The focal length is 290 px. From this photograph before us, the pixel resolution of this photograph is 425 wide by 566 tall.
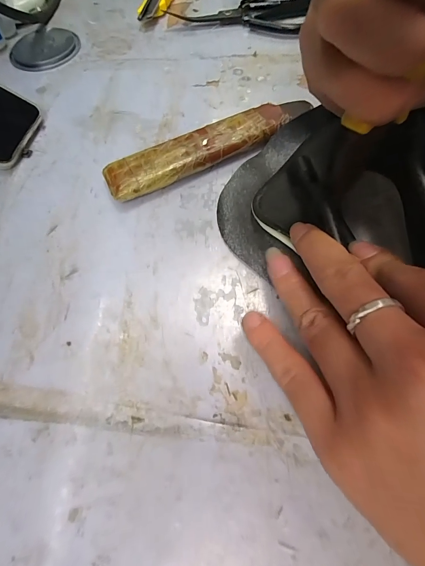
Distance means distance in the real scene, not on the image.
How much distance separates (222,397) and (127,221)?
0.135m

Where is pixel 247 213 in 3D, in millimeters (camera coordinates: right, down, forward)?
(25, -56, 212)

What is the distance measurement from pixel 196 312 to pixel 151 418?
0.211ft

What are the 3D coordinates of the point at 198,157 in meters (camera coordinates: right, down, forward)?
(-0.011, -0.101, 0.212)

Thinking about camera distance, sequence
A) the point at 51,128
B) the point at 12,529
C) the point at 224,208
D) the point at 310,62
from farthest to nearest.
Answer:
the point at 51,128, the point at 224,208, the point at 12,529, the point at 310,62

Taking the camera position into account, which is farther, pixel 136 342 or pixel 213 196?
pixel 213 196

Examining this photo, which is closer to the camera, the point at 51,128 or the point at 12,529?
the point at 12,529

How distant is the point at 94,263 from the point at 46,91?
0.720 ft

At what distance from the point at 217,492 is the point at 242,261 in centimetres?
12.5

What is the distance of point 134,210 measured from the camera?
0.214 metres

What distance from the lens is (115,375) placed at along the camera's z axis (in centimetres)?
17.8

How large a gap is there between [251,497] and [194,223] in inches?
6.29

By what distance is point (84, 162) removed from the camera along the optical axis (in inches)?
9.06

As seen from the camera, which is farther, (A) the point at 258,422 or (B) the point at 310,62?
(A) the point at 258,422

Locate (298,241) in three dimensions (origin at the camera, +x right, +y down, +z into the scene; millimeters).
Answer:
(47, -26, 164)

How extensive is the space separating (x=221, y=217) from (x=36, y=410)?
0.547ft

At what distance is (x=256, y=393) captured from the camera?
0.583 ft

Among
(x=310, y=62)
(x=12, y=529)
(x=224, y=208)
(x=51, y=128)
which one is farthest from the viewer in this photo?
(x=51, y=128)

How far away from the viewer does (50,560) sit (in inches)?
5.96

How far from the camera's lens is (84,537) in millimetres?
155

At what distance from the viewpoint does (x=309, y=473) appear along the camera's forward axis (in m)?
0.166

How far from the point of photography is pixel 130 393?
17.6cm

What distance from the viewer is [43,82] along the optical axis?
10.58 inches
